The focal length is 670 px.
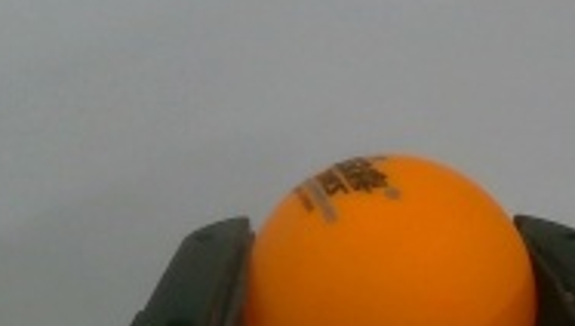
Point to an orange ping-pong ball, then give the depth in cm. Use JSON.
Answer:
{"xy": [388, 302], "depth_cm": 6.5}

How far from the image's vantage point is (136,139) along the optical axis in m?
0.19

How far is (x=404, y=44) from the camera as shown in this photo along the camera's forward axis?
231 millimetres

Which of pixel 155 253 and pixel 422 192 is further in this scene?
pixel 155 253

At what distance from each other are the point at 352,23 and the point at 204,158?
0.08 metres

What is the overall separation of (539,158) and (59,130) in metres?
0.15

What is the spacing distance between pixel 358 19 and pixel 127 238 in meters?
0.11

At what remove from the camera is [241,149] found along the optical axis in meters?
0.20

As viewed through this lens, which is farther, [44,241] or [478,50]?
[478,50]

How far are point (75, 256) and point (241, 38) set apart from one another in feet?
0.29

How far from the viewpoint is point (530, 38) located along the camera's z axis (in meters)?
0.24

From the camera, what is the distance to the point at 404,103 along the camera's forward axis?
0.22 metres

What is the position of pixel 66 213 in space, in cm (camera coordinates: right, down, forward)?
(-5.8, 1.4, 17.7)

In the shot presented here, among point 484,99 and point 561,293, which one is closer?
point 561,293

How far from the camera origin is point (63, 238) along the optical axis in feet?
0.57

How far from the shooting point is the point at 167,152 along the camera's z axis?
0.631ft

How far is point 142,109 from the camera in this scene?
199mm

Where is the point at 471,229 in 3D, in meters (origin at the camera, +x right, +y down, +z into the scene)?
(0.019, 0.007, 0.069)
